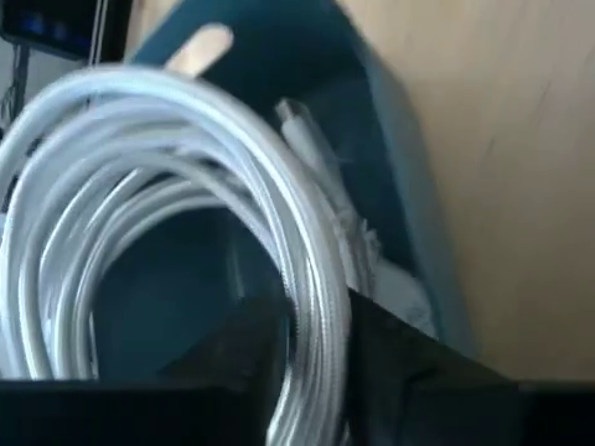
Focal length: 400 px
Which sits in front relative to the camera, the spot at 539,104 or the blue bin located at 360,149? The spot at 539,104, by the look of it.
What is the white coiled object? It is a bundled white cable.
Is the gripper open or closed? Closed on something
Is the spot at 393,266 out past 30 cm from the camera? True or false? false
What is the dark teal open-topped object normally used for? Holding or storing things
